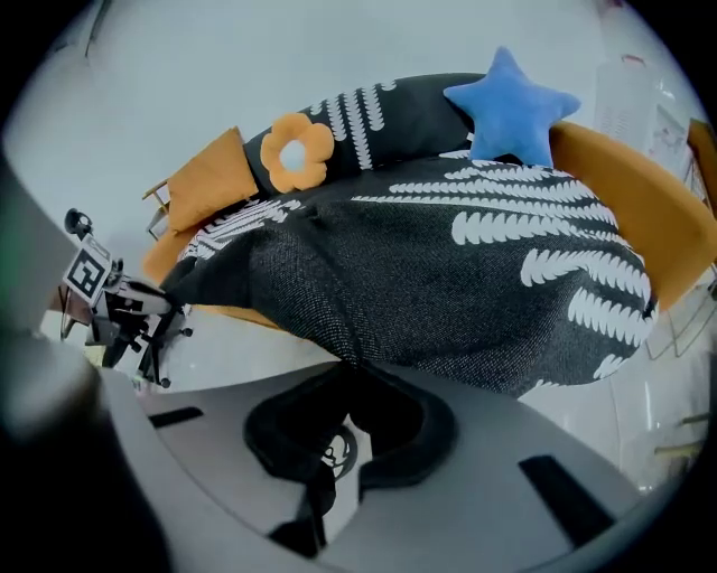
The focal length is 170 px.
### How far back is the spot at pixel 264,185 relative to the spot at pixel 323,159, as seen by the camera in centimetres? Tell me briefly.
Looks like 16.0cm.

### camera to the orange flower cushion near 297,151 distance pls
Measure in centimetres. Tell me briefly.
The orange flower cushion near 297,151 sits about 49.4cm away.

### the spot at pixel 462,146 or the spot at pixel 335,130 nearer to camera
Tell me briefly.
The spot at pixel 462,146, I think.

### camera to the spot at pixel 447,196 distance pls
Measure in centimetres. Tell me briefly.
About 26.6cm from the camera.

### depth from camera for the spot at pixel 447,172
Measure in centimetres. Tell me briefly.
Somewhere near 32.5cm.

